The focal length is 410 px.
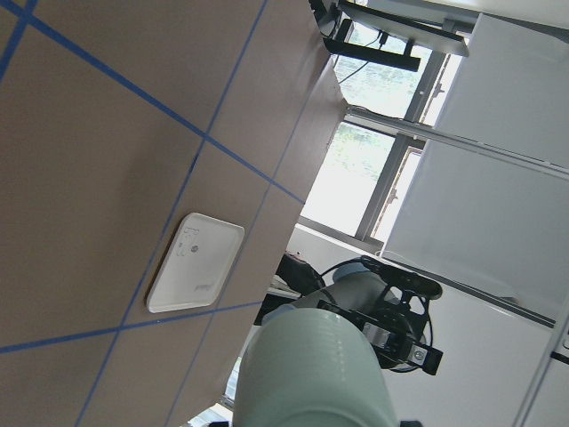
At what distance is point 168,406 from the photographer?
122.0cm

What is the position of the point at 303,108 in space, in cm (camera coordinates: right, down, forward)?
(5.8, -32.4, 124.8)

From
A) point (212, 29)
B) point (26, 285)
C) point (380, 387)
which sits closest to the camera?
point (380, 387)

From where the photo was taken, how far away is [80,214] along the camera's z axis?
0.606 m

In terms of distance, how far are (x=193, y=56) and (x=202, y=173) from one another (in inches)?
9.84

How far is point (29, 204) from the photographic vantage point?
521mm

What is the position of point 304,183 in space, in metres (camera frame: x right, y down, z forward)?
(0.076, -0.121, 1.577)

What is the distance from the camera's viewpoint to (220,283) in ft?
3.906

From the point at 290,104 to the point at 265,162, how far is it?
17.5 centimetres

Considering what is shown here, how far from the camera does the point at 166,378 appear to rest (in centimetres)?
113.1

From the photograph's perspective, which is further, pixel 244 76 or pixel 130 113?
pixel 244 76

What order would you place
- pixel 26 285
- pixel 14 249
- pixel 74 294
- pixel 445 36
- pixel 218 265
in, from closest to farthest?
pixel 14 249 → pixel 26 285 → pixel 74 294 → pixel 445 36 → pixel 218 265

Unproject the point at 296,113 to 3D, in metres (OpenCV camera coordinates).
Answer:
(0.035, -0.299, 1.213)

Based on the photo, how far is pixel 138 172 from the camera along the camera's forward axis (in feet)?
2.249

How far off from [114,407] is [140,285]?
32.9 cm

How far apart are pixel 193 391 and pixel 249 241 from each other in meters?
0.549

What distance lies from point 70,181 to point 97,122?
9.0cm

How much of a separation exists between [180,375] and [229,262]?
36.4 centimetres

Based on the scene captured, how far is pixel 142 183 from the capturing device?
707mm

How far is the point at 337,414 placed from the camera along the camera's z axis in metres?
0.138

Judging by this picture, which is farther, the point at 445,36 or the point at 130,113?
the point at 445,36

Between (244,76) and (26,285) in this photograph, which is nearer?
(26,285)

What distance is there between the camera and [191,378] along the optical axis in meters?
1.303
